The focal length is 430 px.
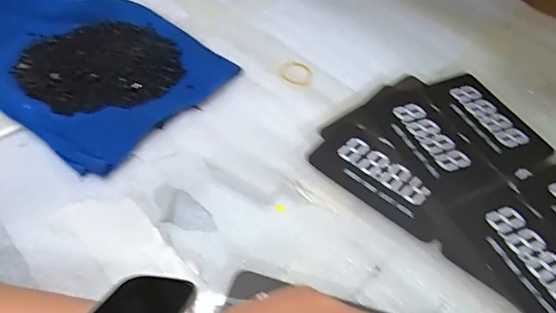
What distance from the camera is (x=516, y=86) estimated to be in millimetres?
395

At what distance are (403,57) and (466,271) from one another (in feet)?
0.699

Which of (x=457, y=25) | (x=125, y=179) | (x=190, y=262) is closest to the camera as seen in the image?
(x=190, y=262)

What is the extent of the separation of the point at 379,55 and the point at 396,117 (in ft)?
0.260

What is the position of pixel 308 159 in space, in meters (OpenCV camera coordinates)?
(0.023, 0.003, 0.335)

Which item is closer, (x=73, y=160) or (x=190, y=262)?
(x=190, y=262)

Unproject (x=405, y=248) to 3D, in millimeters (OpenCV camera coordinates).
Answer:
(87, 62, 295)

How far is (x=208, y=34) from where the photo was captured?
430 mm

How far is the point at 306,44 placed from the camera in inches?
16.73

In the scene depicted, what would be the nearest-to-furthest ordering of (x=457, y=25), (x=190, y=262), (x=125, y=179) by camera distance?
(x=190, y=262) → (x=125, y=179) → (x=457, y=25)

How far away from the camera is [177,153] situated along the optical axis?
33.3 centimetres

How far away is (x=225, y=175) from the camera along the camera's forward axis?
0.323 m

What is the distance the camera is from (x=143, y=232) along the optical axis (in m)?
0.285

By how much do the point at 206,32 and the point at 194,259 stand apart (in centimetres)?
24.3

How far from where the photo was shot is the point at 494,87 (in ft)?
1.298

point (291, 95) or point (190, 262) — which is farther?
point (291, 95)

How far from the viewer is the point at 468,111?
37.5 centimetres

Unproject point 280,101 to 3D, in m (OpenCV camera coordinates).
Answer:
(0.002, -0.047, 0.376)

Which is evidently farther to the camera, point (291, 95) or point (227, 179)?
point (291, 95)

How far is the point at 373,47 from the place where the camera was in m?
0.419

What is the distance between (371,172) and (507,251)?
106 millimetres

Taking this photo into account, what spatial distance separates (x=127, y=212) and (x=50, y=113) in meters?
0.123
